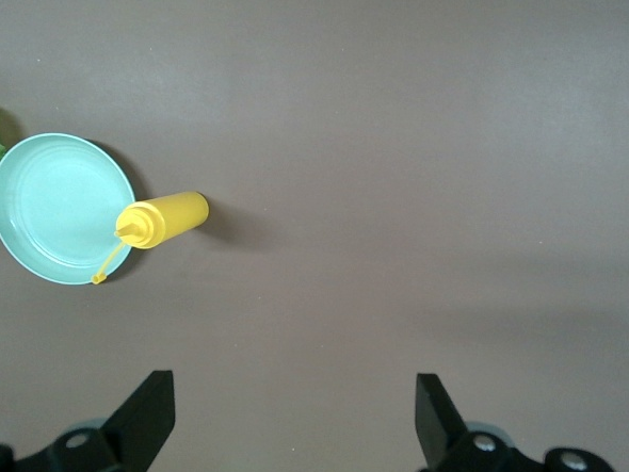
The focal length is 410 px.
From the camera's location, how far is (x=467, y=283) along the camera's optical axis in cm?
53.1

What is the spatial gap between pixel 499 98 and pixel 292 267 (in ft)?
1.09

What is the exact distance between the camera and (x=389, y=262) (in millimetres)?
536

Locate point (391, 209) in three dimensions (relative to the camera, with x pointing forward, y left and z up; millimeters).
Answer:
(522, -98, 34)

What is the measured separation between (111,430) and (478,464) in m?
0.10

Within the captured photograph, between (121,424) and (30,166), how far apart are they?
1.863ft

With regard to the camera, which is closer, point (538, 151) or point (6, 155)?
point (538, 151)

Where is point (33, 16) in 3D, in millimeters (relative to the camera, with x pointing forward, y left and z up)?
(525, 356, 279)

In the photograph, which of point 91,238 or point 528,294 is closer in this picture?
point 528,294

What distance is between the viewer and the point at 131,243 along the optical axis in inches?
16.18

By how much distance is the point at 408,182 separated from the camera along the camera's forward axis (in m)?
0.51

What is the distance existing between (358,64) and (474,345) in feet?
1.29

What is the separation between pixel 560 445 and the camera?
562 millimetres

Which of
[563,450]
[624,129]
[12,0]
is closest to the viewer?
[563,450]

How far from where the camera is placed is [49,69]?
0.54 meters

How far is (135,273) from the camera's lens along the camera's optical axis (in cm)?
58.1

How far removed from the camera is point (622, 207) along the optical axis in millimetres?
491
